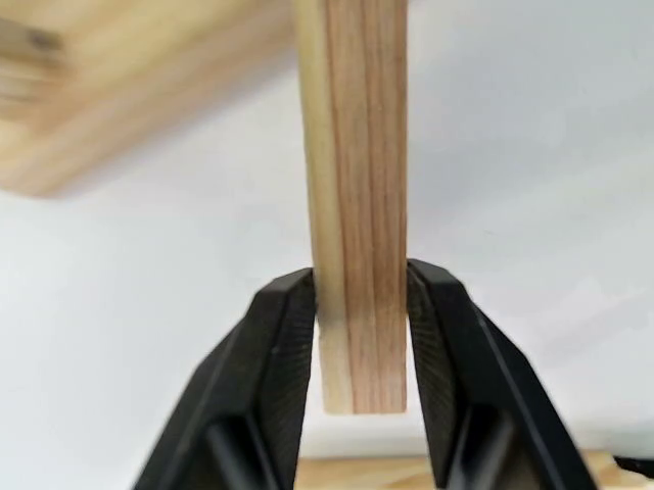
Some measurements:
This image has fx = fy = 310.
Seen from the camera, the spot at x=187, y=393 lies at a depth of 0.060 m.
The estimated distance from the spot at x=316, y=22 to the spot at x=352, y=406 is 0.109 m.
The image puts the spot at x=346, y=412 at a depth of 0.103 m.
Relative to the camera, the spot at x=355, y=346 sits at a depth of 0.097 m.
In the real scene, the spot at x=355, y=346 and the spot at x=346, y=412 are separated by 0.024 m, point to point.
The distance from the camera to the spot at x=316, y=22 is 0.074 m.
